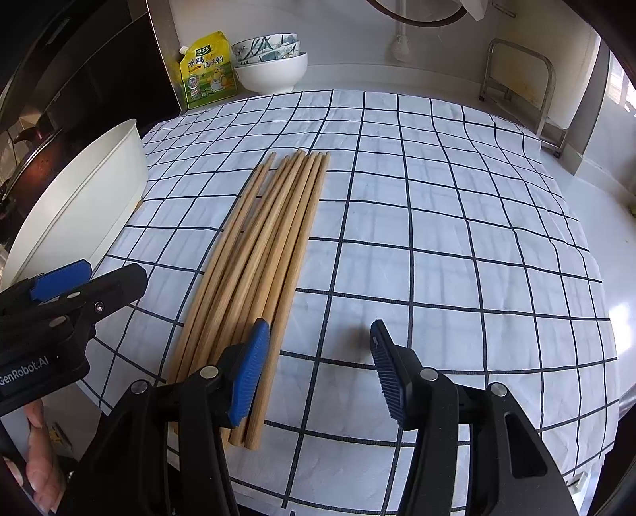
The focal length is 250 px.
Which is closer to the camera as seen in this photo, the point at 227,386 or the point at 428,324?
the point at 227,386

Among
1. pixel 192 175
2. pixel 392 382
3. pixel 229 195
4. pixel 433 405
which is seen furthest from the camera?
pixel 192 175

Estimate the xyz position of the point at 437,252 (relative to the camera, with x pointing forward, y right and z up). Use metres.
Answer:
(0.150, 0.079, 0.013)

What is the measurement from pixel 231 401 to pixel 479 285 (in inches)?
5.97

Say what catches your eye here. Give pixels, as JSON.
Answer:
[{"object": "dark pot", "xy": [28, 158]}]

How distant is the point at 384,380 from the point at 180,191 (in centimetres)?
25.0

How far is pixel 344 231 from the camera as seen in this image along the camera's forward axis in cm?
16.5

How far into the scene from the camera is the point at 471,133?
9.50 inches

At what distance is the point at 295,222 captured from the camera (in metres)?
0.169

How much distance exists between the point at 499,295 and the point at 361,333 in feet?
0.319

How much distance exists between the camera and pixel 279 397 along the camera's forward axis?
112mm

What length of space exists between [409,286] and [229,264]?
0.115 m

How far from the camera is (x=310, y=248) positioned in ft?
0.526

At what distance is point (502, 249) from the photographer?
0.480ft

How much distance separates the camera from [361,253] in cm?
15.5

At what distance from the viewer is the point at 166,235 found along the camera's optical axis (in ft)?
0.600

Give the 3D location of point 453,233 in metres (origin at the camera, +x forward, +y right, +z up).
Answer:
(0.158, 0.098, 0.027)

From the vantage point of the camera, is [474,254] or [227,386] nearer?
[227,386]
